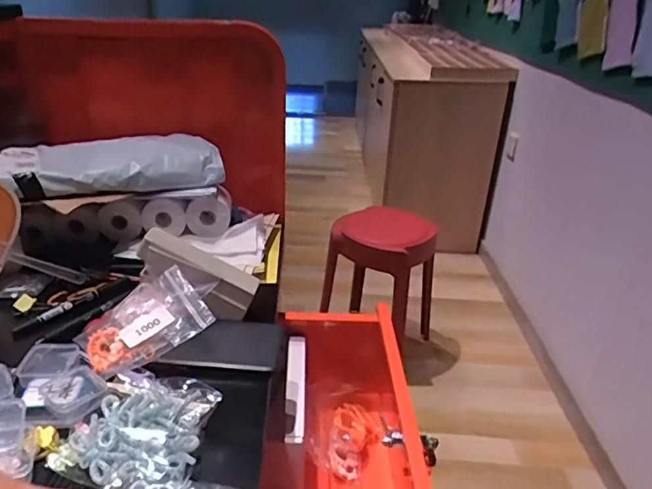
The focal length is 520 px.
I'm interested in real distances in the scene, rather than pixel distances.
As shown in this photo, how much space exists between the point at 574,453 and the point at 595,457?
45 millimetres

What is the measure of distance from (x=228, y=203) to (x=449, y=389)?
1069 millimetres

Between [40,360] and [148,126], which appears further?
[148,126]

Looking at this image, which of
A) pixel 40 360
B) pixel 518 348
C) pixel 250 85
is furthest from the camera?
pixel 518 348

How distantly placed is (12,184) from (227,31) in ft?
1.015

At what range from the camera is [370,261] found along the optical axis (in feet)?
4.598

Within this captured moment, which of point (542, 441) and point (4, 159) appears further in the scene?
point (542, 441)

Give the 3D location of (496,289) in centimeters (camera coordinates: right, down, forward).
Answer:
(60.6, 16.1, 192.5)

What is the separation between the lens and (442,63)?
185.3 centimetres

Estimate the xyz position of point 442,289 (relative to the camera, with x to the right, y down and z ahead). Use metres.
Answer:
(0.420, 0.165, 1.953)

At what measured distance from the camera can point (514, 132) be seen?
185.6cm

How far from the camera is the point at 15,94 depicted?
2.227ft

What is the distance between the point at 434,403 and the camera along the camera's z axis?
1.473 m

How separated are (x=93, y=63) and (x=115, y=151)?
14.8cm

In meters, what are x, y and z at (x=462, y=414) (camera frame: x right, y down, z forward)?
(0.365, 0.459, 1.445)

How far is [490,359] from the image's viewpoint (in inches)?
63.09

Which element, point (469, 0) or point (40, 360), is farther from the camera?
point (469, 0)

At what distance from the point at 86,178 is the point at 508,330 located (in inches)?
55.88

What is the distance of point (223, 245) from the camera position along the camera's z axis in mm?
660

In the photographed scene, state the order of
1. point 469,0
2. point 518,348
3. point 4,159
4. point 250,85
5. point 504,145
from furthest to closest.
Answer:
point 469,0 > point 504,145 > point 518,348 > point 250,85 > point 4,159

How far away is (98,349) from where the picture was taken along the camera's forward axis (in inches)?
18.80

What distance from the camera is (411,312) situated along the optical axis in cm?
181.5

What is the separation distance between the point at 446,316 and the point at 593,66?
33.58 inches
